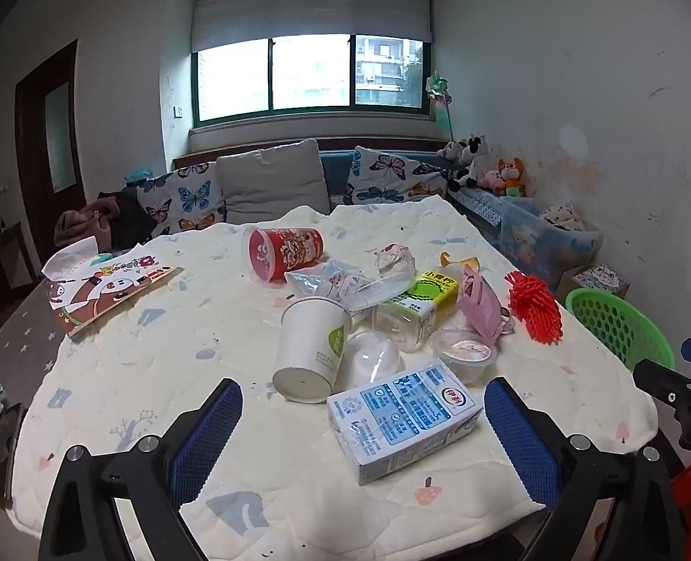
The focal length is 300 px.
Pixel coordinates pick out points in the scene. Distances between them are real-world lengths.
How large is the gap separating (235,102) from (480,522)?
2824mm

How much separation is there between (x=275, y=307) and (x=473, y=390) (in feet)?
0.870

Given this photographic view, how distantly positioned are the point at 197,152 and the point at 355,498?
8.521 ft

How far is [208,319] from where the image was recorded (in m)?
0.376

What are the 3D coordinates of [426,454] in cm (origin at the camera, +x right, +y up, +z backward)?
(6.3, -13.7, -20.2)

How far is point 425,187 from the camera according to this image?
1673 mm

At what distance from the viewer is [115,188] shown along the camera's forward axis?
159.5cm

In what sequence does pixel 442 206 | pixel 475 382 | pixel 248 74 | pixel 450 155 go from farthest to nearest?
pixel 248 74 → pixel 450 155 → pixel 442 206 → pixel 475 382

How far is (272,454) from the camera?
21.2cm

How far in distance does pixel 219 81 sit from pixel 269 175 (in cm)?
139.4

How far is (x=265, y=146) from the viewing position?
1993 mm

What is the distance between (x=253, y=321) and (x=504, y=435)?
1.096 feet

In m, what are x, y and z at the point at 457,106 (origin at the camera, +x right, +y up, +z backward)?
(0.816, 1.324, -1.865)

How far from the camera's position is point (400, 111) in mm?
2343

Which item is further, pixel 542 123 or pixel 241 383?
pixel 542 123

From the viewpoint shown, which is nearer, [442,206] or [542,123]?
[442,206]

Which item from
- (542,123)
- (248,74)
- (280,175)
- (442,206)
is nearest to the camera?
(442,206)

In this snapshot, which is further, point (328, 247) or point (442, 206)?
point (442, 206)

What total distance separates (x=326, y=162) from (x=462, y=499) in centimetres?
176.3

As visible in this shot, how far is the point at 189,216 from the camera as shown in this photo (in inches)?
60.39

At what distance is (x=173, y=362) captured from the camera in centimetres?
30.3

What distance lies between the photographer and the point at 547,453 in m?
0.057

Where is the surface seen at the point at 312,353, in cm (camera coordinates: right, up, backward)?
(-2.7, -6.0, -24.4)
